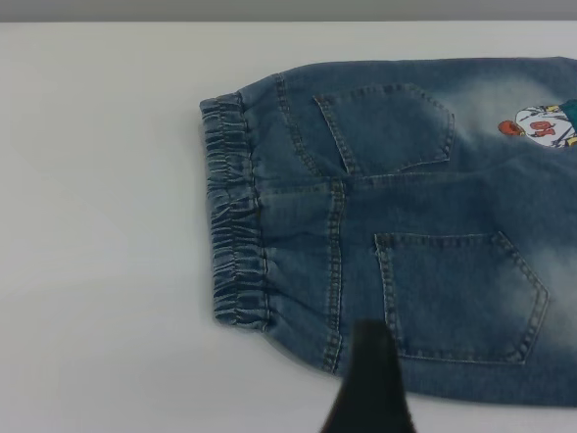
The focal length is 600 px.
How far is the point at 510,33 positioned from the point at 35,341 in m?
0.660

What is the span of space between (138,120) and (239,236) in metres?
0.186

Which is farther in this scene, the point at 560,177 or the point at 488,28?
the point at 488,28

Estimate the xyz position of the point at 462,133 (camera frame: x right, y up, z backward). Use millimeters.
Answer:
(172, 82, -594)

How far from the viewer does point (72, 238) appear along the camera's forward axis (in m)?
0.509

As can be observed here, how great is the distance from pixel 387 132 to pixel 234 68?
192 millimetres

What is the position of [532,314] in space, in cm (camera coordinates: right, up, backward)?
(19.1, -7.7, -46.9)

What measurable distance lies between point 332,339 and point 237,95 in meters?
0.270

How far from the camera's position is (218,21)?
752mm

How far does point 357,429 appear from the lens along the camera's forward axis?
0.085m

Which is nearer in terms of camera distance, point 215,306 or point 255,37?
point 215,306

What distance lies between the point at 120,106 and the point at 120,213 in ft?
0.449

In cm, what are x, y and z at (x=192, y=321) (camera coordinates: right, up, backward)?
(-7.5, -8.3, -47.0)

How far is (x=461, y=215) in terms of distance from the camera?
52.9 cm

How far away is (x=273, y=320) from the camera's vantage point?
461mm

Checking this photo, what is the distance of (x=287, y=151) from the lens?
0.560m

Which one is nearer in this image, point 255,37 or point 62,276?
point 62,276

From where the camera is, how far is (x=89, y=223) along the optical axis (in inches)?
20.46

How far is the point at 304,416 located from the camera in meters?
0.436

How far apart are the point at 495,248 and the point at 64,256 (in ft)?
1.172

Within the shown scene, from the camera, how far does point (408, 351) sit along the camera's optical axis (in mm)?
456
